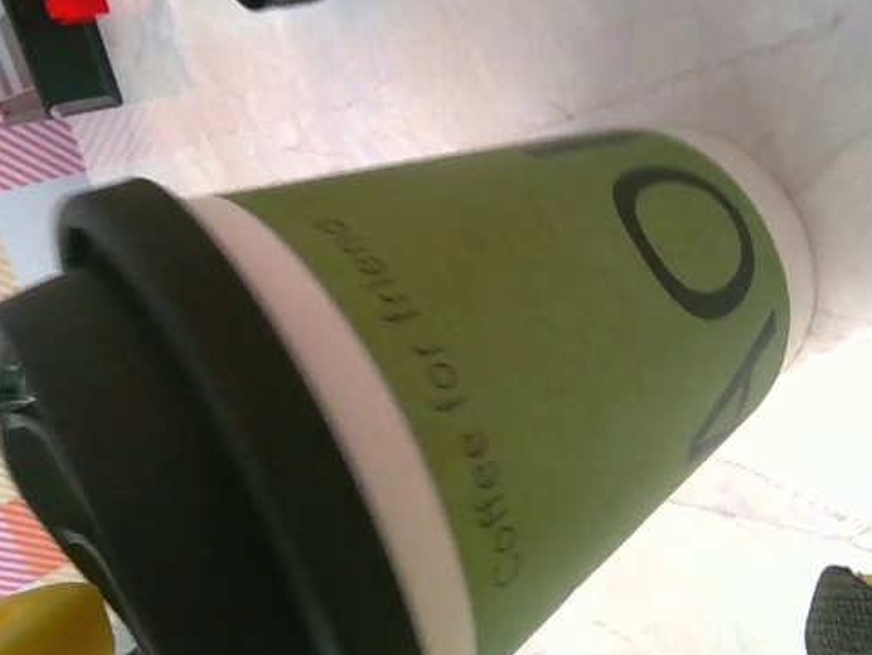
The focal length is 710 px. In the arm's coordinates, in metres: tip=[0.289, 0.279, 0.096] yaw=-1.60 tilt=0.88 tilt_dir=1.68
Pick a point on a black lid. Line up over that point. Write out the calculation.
Black lid: pixel (167, 443)
Spot straight below the gripper: (805, 367)
Gap right in the picture ~ -0.011 m
Gap up in the picture ~ 0.037 m, ignoring height (the point only appears below the landing spot because of the viewpoint)
Picture right, in the arm's axes = (cos(yaw), sin(yaw)) = (cos(-1.60), sin(-1.60)) = (-0.029, -1.000)
Picture up, in the arm's axes = (-sin(yaw), cos(yaw)) = (1.000, -0.029)
Move = gap right * picture right + gap up * picture up = -0.011 * (-0.029, -1.000) + 0.037 * (1.000, -0.029) = (0.037, 0.010) m
Target = tip + move = (0.289, 0.279) + (0.037, 0.010) = (0.326, 0.289) m
Distance to move = sqrt(0.037**2 + 0.010**2) = 0.038 m
Already lined up (within 0.02 m)? 0.038 >= 0.02, so no
